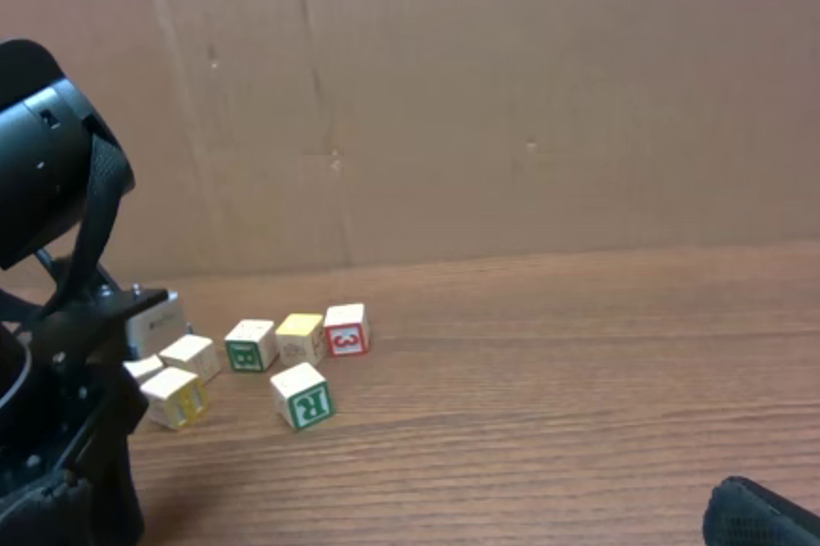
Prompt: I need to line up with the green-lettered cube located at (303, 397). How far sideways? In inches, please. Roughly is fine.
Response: 3 inches to the left

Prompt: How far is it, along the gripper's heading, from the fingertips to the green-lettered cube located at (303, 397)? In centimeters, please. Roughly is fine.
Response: 26 centimeters

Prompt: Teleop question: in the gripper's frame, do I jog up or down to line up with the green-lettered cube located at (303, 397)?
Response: down

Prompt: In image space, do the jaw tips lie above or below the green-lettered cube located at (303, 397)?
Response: below

